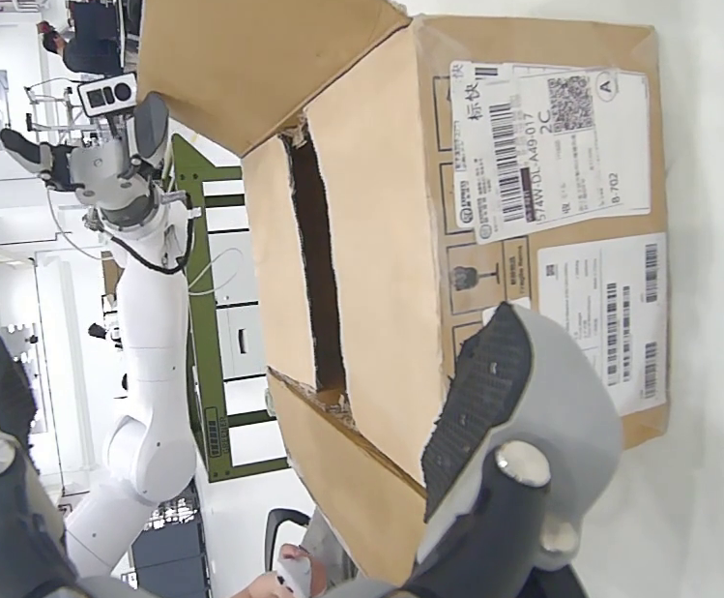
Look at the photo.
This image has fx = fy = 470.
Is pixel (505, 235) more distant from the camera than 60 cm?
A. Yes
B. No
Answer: B. No
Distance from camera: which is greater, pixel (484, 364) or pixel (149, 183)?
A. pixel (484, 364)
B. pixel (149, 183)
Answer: B. pixel (149, 183)
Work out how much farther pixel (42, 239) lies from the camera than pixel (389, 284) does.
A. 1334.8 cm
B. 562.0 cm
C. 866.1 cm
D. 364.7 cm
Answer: B. 562.0 cm
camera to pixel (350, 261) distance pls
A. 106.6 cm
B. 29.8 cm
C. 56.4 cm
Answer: B. 29.8 cm
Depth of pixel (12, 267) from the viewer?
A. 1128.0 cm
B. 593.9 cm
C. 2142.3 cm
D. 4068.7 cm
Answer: B. 593.9 cm
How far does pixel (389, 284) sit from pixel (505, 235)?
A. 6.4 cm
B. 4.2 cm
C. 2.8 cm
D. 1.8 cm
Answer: A. 6.4 cm
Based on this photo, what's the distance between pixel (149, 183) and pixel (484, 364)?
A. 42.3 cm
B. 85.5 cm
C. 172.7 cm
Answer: A. 42.3 cm
